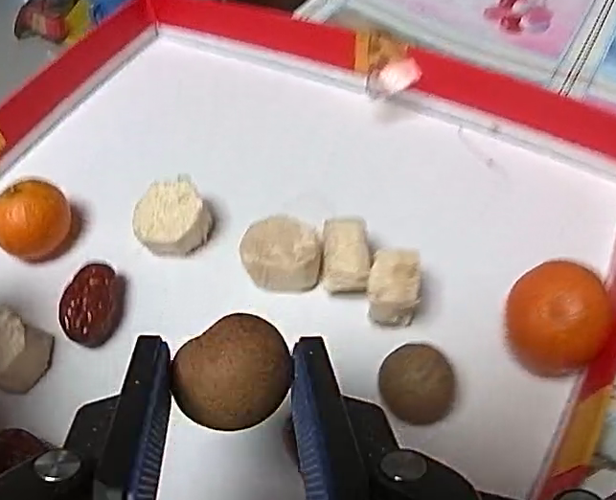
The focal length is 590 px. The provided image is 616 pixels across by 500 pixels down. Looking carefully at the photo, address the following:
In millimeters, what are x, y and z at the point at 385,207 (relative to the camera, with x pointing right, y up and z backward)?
(28, 15, -214)

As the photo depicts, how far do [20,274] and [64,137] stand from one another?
0.078 metres

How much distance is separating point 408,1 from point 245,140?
145 millimetres

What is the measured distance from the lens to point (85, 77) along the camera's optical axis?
266 mm

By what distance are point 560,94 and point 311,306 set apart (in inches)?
4.87

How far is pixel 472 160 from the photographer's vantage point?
22.5 cm

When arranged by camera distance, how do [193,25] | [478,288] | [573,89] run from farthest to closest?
[193,25] → [573,89] → [478,288]

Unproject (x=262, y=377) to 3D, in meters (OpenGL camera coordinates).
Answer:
(-0.008, -0.025, -0.114)

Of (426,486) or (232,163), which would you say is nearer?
(426,486)

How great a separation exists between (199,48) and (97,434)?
0.786 feet

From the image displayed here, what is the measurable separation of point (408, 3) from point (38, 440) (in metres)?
0.285

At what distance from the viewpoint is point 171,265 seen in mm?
204

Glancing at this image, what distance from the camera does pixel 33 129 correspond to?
250 millimetres

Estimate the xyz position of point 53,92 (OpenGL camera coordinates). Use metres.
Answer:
(-0.120, 0.074, -0.253)

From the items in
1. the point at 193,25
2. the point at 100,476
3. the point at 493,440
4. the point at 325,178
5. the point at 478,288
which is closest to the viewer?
the point at 100,476

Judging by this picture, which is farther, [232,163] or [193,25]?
[193,25]

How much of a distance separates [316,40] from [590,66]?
14.0cm

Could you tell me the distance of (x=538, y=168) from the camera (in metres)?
0.220

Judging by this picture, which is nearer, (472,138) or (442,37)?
(472,138)

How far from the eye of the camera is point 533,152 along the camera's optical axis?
0.224m

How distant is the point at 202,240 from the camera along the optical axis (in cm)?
20.7

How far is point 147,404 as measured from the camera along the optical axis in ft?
0.304

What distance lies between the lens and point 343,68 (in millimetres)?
253
